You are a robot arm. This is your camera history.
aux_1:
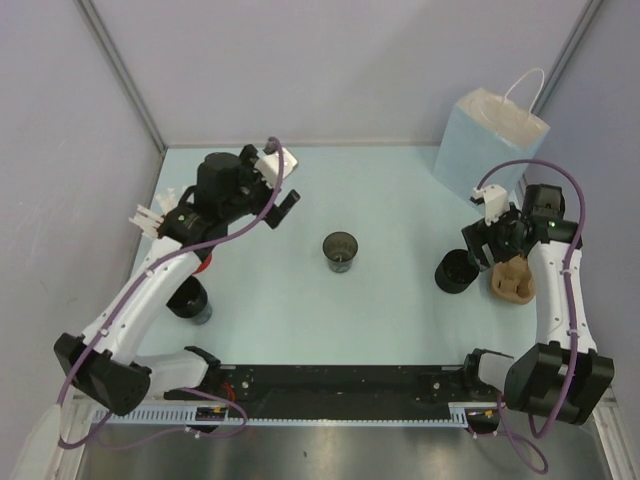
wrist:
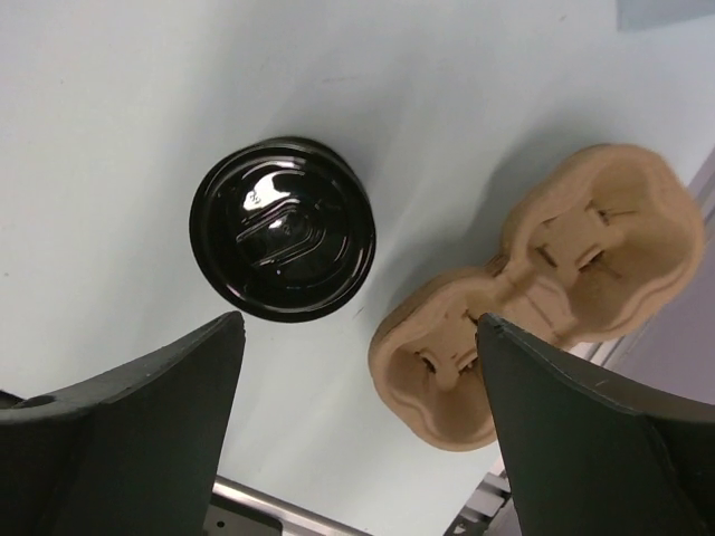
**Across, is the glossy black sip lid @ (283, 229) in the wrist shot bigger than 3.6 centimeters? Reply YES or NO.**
YES

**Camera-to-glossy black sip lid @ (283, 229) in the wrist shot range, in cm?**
22.3

